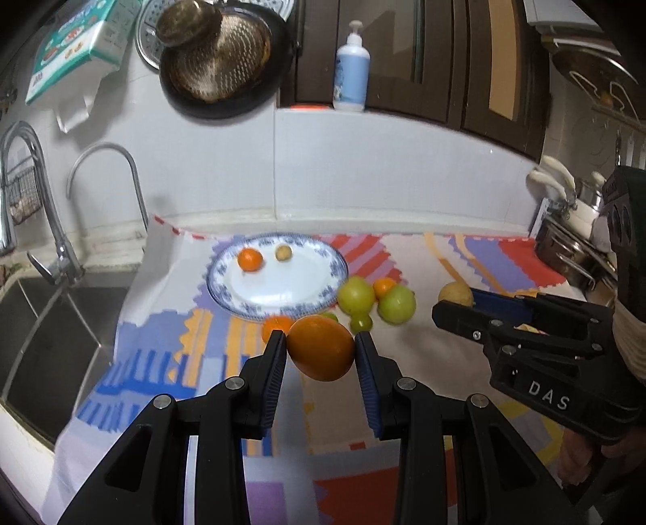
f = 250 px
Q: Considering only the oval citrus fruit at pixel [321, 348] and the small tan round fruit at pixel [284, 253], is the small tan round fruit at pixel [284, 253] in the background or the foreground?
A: the background
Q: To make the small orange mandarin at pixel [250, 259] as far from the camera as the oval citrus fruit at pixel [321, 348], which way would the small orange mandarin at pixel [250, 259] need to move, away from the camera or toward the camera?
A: toward the camera
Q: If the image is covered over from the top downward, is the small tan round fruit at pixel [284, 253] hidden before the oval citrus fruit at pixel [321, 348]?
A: yes
